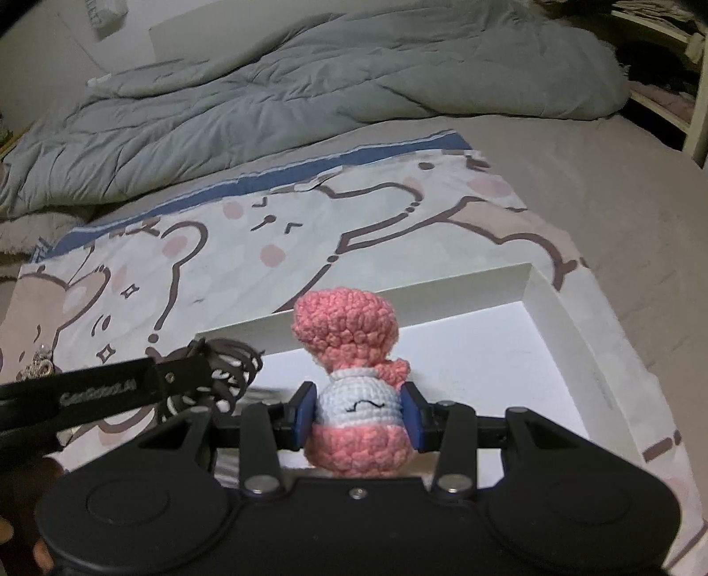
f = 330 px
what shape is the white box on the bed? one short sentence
it's a shallow rectangle with low, straight sides.

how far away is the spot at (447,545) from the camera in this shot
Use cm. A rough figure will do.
Somewhere near 4 centimetres.

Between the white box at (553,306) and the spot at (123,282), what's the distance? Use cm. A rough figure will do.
Roughly 54 centimetres in a straight line.

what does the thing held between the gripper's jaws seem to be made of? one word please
yarn

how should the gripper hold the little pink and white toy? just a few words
gently, without squeezing too hard

